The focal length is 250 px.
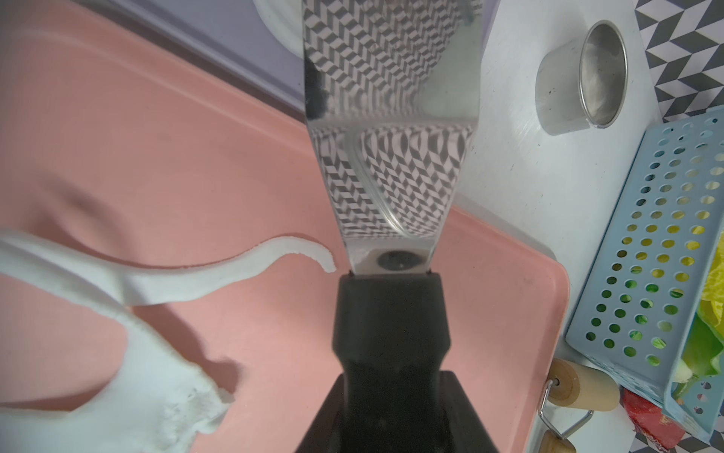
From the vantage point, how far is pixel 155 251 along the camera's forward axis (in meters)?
0.115

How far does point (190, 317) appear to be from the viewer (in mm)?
124

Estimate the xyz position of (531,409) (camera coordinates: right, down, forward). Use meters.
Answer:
(0.149, 0.155, 0.240)

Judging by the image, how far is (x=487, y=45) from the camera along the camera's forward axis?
196 mm

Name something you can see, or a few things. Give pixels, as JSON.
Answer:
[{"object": "steel spatula", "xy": [392, 117]}]

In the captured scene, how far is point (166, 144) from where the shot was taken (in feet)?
0.373

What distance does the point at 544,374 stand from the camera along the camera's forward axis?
244 millimetres

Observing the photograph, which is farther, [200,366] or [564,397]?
[564,397]

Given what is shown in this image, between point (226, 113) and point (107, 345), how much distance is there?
0.111 meters

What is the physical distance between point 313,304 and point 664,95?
1.600 ft

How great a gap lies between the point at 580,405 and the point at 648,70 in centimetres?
38.0

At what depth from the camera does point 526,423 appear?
23.7 cm

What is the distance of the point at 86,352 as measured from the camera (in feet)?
0.356

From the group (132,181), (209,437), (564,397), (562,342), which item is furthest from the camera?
(562,342)

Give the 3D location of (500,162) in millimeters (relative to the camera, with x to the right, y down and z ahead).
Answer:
(107, -57, 215)

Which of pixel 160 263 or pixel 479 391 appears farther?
pixel 479 391

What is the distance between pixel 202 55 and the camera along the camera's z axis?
4.53 inches

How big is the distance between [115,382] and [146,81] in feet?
0.408
